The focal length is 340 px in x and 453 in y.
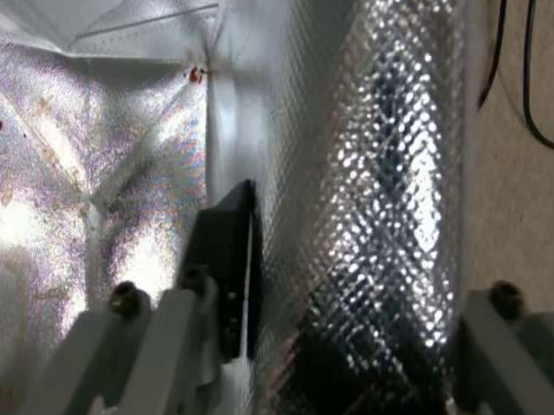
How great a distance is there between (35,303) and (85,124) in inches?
4.49

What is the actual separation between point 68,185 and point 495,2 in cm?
48.6

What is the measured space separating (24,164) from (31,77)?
0.052 meters

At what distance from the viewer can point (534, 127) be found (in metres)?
0.430

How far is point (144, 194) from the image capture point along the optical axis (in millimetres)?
286

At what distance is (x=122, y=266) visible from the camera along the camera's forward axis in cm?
28.2

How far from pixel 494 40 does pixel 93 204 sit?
1.513 feet

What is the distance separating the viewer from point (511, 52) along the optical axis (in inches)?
16.45

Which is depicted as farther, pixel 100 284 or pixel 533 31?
pixel 533 31

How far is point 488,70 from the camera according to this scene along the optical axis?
0.411 metres

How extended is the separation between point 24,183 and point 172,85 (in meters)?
0.129

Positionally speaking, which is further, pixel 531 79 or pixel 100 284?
pixel 531 79

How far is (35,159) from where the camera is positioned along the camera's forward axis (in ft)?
0.852

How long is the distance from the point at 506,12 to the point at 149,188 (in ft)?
1.448

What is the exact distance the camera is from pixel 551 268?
1.482 ft

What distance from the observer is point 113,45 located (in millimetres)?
261

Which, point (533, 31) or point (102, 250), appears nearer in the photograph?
point (102, 250)

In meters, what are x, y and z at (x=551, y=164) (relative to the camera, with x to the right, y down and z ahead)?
(0.355, -0.042, 0.445)

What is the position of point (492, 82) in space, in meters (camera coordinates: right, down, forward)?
(0.259, -0.113, 0.409)

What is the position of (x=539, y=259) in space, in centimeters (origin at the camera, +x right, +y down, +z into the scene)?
(33.8, 5.0, 44.5)

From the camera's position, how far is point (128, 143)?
0.920 feet
